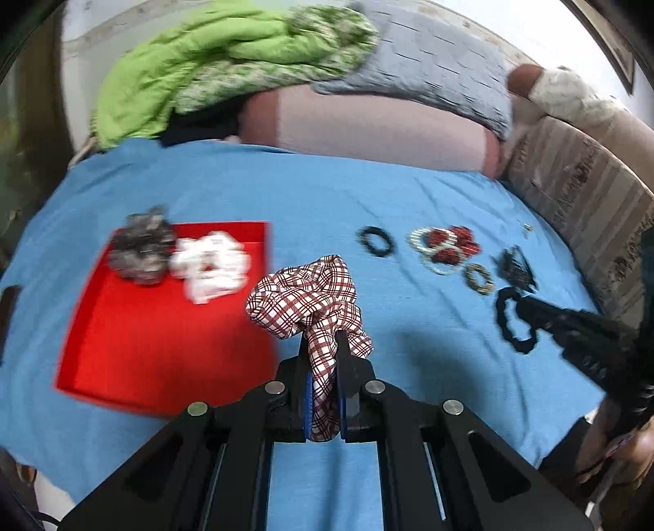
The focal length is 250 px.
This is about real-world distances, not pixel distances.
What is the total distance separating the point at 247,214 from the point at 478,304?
0.371 meters

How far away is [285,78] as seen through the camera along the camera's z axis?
1.550 ft

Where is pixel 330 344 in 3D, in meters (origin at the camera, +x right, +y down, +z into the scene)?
(0.002, 0.031, 0.106)

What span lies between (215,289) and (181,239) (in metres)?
0.078

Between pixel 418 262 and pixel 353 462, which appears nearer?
pixel 353 462

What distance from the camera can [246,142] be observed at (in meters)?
0.581

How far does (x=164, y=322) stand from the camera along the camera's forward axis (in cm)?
22.4

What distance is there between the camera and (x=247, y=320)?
0.811ft

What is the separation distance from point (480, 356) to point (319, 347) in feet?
0.837

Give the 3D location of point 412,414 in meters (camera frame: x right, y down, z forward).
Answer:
(0.026, 0.043, 0.064)

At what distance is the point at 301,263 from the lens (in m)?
0.318

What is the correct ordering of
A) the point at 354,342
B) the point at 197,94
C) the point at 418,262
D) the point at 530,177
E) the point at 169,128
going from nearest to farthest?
1. the point at 354,342
2. the point at 418,262
3. the point at 197,94
4. the point at 169,128
5. the point at 530,177

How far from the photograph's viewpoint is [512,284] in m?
0.352

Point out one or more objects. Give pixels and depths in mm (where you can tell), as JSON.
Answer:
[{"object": "leopard-print hair tie", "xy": [479, 278]}, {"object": "plaid scrunchie", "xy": [305, 298], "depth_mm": 120}, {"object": "small black hair tie", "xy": [378, 241]}, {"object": "white scrunchie", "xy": [211, 266], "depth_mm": 261}, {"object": "red scrunchie", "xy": [458, 243], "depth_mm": 363}, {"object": "pearl bracelet", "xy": [435, 253]}]

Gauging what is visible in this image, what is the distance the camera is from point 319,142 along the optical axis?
1.886 ft

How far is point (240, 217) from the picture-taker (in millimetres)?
363

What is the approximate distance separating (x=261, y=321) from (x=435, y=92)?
734 millimetres

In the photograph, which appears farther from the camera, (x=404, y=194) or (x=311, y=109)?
(x=311, y=109)
